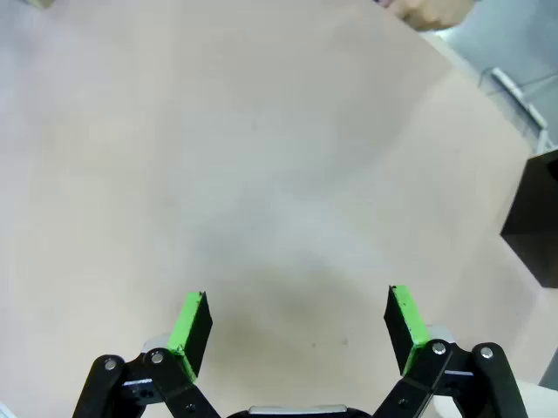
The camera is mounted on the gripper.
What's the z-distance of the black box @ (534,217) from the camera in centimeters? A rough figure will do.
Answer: 24 centimetres
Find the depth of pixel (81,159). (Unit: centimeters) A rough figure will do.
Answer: 23 centimetres
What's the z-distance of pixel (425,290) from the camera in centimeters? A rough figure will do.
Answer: 26 centimetres
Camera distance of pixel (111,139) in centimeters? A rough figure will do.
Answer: 24 centimetres
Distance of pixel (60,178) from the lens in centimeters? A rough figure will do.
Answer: 23 centimetres
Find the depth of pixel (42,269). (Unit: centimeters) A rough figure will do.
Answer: 22 centimetres
